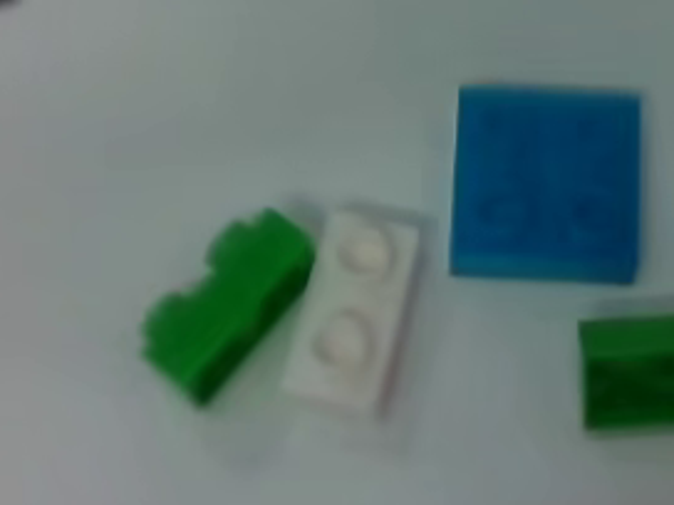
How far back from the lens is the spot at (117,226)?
roughly 26.5 centimetres
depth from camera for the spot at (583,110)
roughly 25.3 centimetres
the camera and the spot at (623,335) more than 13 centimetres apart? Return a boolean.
true
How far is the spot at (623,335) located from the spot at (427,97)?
roughly 5.9 centimetres
